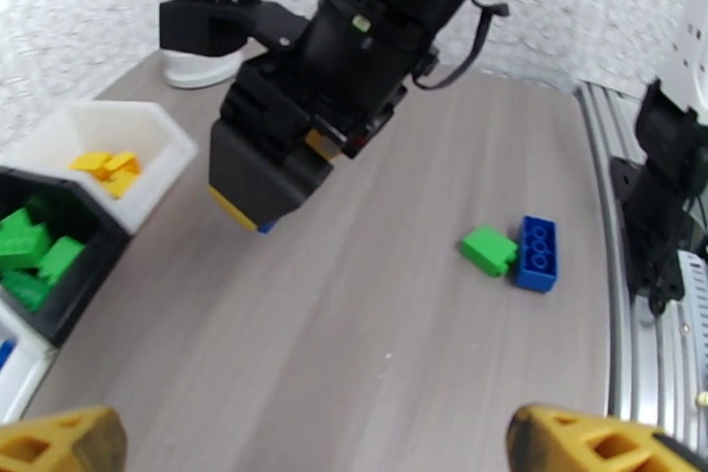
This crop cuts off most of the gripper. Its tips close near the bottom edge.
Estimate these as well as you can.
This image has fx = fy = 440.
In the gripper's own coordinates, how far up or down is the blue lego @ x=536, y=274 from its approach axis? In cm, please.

Down: 8.8cm

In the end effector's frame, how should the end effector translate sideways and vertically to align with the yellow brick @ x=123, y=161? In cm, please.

Left: 18.8cm and down: 5.0cm

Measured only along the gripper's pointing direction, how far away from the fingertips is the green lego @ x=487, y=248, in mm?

Approx. 228mm

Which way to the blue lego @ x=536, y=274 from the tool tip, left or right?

Right

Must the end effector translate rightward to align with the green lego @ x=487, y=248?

Yes

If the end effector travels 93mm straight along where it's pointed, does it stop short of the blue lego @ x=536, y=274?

Yes

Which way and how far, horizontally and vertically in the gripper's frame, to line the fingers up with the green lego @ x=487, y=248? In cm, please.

Right: 14.3cm and down: 8.4cm

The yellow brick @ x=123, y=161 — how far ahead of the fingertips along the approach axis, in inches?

Approx. 13.5in

